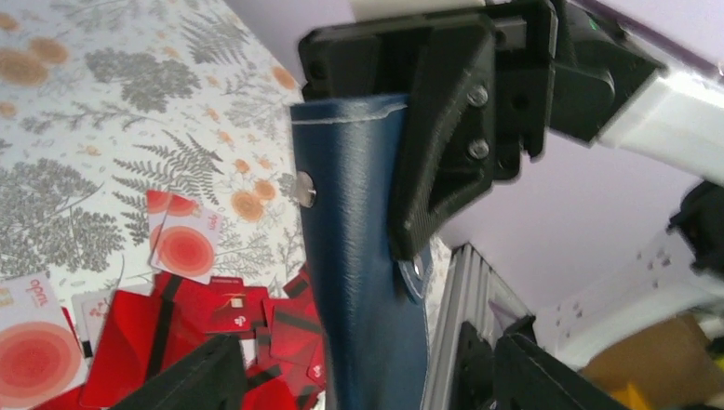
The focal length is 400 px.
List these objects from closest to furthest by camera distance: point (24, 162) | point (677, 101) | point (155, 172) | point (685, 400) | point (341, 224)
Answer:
point (341, 224) → point (677, 101) → point (24, 162) → point (155, 172) → point (685, 400)

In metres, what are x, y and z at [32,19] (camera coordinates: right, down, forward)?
(-0.322, -0.182, 0.392)

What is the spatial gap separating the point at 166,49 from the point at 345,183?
1.722 ft

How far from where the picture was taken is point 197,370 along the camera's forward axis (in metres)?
0.073

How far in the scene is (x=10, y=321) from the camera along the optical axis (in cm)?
26.2

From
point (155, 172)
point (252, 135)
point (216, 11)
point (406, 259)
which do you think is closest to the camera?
point (406, 259)

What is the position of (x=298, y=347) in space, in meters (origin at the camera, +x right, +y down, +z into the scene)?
(-0.064, 0.144, 0.404)

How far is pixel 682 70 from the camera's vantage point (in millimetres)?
224

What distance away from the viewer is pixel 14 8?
0.385 m

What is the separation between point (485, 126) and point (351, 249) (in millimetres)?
85

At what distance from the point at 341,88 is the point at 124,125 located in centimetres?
35.2

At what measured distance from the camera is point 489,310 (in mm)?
738

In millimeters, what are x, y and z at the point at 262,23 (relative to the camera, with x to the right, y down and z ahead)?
(-176, -322, 716)

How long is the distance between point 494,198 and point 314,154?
2.401 ft

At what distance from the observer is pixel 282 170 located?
0.539 metres

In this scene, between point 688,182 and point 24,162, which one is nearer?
point 24,162

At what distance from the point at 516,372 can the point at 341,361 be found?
0.037 metres

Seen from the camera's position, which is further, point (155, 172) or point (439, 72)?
point (155, 172)

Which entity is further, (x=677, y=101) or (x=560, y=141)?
(x=560, y=141)

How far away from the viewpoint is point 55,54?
1.281 ft

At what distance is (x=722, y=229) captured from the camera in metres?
0.337

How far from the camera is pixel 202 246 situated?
1.285 ft

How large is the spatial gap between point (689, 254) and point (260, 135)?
0.490 metres
